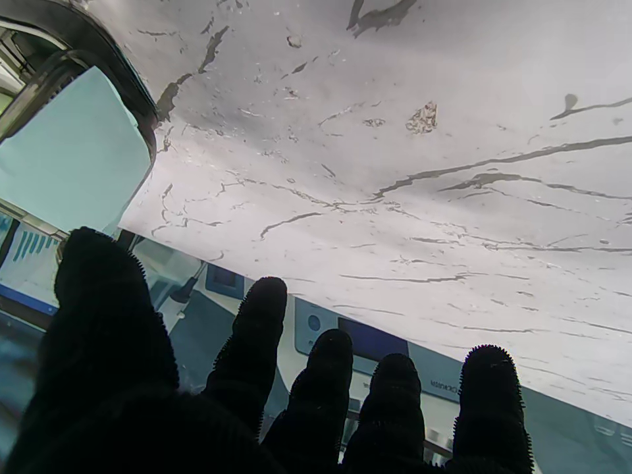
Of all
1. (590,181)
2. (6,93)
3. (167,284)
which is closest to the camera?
(590,181)

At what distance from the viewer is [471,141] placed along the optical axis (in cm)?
12.5

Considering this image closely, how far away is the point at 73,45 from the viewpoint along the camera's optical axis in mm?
138

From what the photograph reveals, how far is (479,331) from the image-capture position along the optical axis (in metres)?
0.306

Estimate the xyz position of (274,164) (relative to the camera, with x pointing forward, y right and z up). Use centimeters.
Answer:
(19.2, -2.2, 3.9)

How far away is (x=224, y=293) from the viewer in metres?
0.731

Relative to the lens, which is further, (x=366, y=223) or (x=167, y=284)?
(x=167, y=284)

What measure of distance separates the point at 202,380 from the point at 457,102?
65.8cm

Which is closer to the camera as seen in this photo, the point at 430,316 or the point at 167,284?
the point at 430,316

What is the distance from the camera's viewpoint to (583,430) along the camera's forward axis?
21.15 inches

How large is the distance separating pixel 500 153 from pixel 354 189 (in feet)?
0.240

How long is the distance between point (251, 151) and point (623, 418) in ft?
1.437

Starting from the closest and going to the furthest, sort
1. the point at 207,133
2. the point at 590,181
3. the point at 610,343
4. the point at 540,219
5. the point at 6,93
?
the point at 590,181
the point at 540,219
the point at 207,133
the point at 610,343
the point at 6,93

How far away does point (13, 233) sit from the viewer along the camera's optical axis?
854 millimetres

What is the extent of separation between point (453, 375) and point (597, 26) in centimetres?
64.7

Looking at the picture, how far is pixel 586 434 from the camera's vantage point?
534 mm

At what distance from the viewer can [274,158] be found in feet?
0.612

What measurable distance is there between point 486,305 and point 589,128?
169 mm

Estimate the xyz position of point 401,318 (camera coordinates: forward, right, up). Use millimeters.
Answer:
(376, 88, -85)

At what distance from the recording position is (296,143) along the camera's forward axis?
0.168 m

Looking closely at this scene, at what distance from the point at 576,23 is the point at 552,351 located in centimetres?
26.3

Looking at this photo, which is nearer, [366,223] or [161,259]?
[366,223]

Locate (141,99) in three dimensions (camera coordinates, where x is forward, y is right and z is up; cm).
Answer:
(17.4, -8.5, 6.7)
